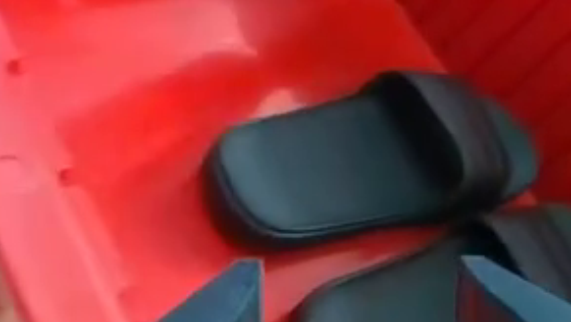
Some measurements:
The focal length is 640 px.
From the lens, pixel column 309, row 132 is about 407mm away.
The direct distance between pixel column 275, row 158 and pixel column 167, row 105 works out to 80mm.
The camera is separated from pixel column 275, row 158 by 385mm.
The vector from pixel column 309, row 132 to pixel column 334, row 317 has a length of 119mm.
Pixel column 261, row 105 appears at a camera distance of 439mm.
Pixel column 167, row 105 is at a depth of 407mm.
